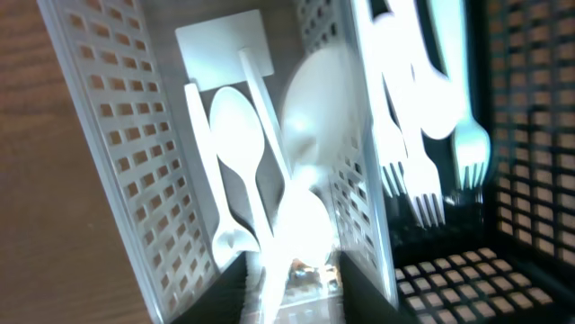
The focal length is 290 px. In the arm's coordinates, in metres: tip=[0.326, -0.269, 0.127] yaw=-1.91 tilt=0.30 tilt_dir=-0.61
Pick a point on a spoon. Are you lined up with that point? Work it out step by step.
Spoon: at (234, 239)
Spot straight below the gripper: (274, 177)
Offset right in the image: about -0.030 m
Offset up in the image: about -0.047 m
Image right, in the arm's axes = (cos(yaw), sin(yaw)) = (cos(-1.91), sin(-1.91)) = (-0.333, -0.943)
Image up, in the arm's axes = (-sin(yaw), cos(yaw)) = (0.943, -0.333)
Move = offset right * image right + offset up * image up = -0.030 * (-0.333, -0.943) + (-0.047) * (0.943, -0.333) = (-0.034, 0.044) m
Goal = tip + move = (0.326, -0.269) + (-0.034, 0.044) = (0.292, -0.225) m
Distance to move = sqrt((-0.034)^2 + 0.044^2) = 0.056 m
Lined up (within 0.02 m)? 0.056 >= 0.02, so no
